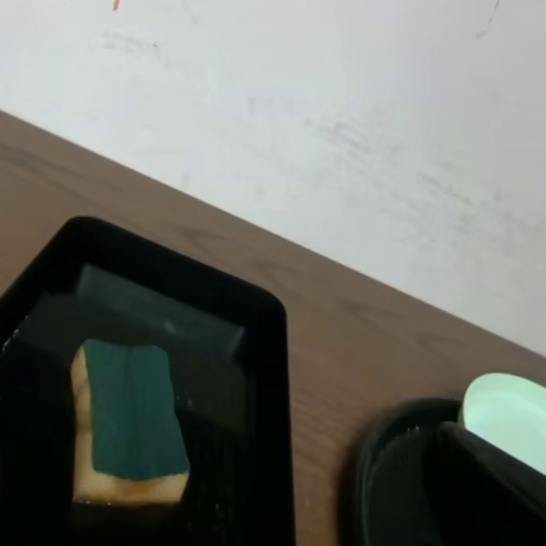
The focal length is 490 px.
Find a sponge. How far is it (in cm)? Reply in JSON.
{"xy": [129, 446], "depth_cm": 24.6}
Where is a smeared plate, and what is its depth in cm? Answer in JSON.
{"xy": [517, 416], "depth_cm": 43.5}
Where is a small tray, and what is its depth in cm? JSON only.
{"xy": [109, 288], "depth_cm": 39.3}
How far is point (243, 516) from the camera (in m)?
0.28
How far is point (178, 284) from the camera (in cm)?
40.4
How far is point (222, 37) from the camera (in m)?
0.52
